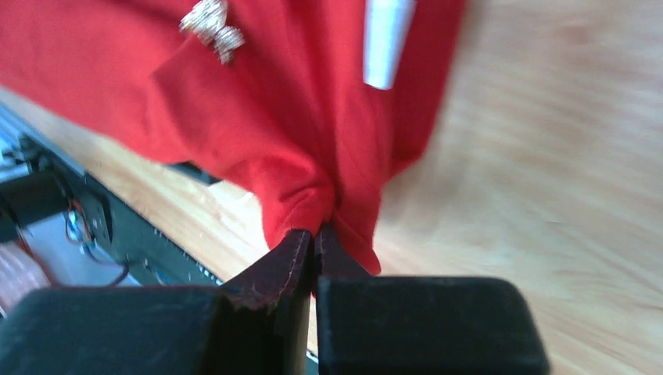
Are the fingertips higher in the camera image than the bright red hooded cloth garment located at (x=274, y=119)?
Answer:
No.
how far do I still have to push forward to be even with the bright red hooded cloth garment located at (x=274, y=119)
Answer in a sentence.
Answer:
Ignoring sideways offset, the bright red hooded cloth garment is ahead of the fingertips along the tool axis by 0.046m.
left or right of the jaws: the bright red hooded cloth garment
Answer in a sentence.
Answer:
The bright red hooded cloth garment is positioned to the gripper's left.
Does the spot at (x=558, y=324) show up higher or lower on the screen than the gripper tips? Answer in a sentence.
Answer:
The spot at (x=558, y=324) is lower in the frame.
